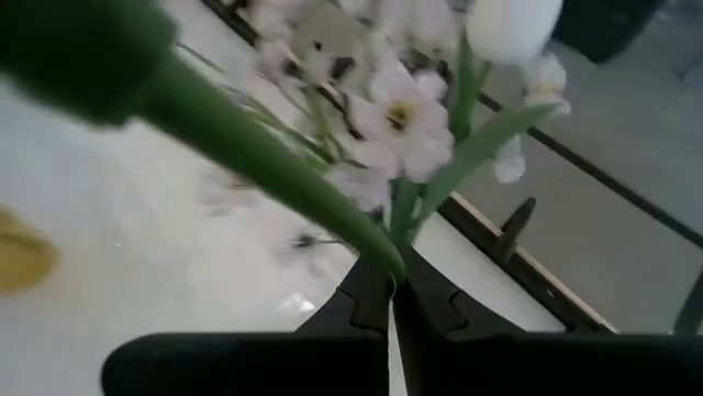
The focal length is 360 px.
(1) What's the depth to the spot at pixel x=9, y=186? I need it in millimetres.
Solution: 417 mm
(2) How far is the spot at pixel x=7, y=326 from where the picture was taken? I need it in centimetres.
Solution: 33.3 cm
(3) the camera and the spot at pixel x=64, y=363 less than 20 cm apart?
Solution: no
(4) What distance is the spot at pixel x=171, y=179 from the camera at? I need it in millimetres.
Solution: 444 mm
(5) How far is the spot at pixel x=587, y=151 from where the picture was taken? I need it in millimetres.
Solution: 1745 mm
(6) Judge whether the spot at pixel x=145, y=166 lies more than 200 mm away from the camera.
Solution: yes
